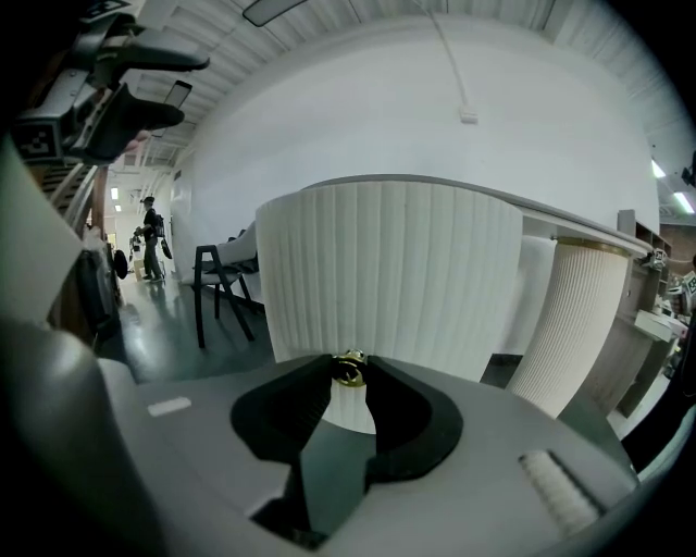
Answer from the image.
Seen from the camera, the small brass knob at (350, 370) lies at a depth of 4 inches.
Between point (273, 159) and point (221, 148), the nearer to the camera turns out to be point (273, 159).
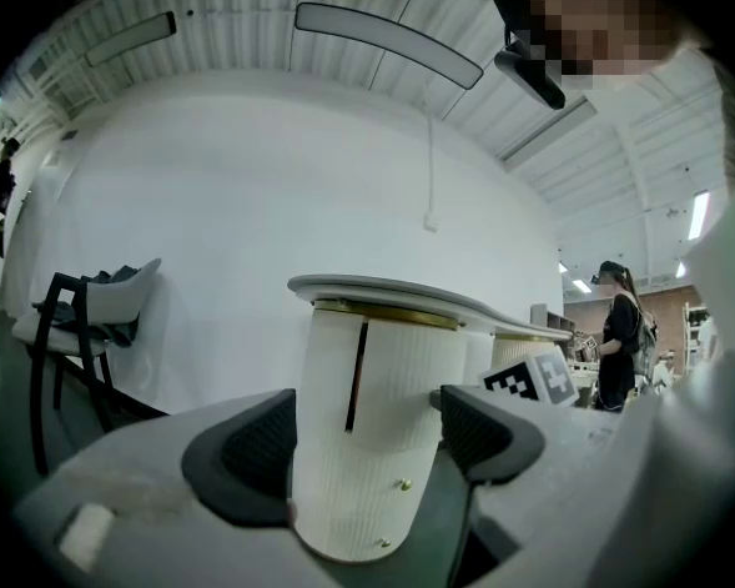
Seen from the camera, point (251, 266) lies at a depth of 28 inches.
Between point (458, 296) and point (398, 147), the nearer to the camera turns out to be point (458, 296).
